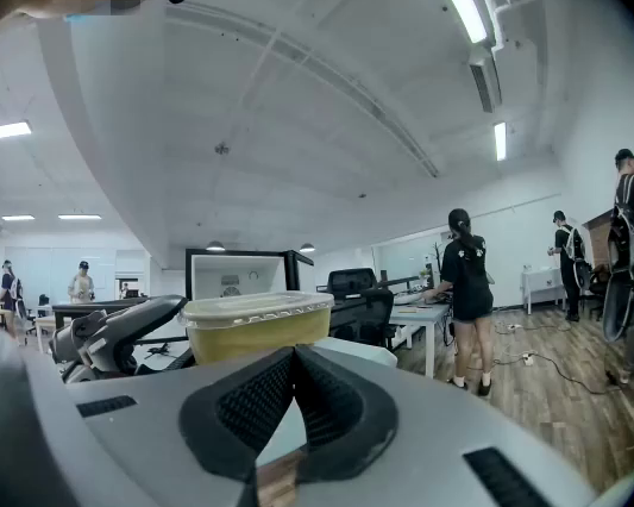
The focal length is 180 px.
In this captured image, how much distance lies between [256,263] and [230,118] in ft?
8.025

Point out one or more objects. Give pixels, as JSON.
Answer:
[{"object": "container", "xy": [257, 323]}]

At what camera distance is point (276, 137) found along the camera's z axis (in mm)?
2545

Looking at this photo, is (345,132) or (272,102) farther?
(345,132)

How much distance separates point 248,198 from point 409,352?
4.266 metres

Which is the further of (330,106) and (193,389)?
(330,106)

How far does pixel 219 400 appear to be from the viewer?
47 mm

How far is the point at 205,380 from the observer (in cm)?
5.7

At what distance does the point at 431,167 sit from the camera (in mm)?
3783

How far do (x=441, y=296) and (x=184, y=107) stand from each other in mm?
3652

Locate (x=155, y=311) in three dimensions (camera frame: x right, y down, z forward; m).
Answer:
(-0.138, 0.050, 0.115)

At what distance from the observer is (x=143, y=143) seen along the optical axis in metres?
1.686

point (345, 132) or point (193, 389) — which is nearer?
point (193, 389)

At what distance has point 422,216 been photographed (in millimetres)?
4481

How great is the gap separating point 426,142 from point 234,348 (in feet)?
13.764

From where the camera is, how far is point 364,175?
12.837ft

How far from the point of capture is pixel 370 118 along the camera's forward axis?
2.399 metres

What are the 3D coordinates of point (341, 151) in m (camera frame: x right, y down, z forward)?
(0.490, -1.874, 3.096)
